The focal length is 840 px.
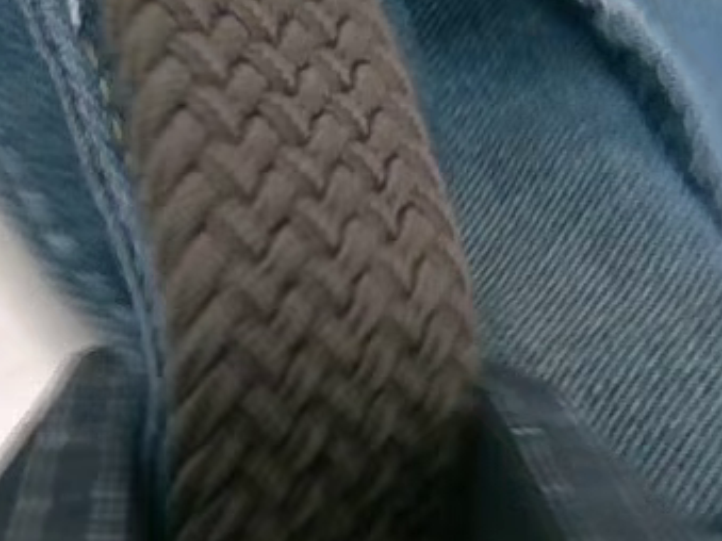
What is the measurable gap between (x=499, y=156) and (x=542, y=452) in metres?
0.051

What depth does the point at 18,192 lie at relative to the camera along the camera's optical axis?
9.2cm

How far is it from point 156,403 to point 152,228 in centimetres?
1.5

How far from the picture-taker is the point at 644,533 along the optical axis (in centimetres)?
6.8

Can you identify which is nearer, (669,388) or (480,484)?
(480,484)

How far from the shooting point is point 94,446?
69mm

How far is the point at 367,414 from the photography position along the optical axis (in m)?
0.074

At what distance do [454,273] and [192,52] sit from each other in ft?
0.105

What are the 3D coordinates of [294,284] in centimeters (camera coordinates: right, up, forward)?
(-0.6, -0.1, 7.4)

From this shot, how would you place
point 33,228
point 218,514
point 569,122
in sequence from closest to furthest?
point 218,514 → point 33,228 → point 569,122

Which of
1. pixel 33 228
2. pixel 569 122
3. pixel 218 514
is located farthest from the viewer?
pixel 569 122

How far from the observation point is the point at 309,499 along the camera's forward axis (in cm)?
7.2

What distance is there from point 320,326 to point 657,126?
0.243ft

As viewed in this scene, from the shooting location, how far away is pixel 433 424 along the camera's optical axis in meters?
0.077

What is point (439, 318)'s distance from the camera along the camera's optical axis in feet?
0.256

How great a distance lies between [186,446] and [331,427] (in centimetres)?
1.2

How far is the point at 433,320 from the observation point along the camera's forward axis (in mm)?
77

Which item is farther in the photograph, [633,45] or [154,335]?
[633,45]

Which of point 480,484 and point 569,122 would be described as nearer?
point 480,484

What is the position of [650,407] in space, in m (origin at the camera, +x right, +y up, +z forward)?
(0.033, -0.016, 0.103)

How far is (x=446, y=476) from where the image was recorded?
0.078 meters

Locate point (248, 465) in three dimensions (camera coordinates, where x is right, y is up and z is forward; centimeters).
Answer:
(-1.0, -1.6, 7.0)
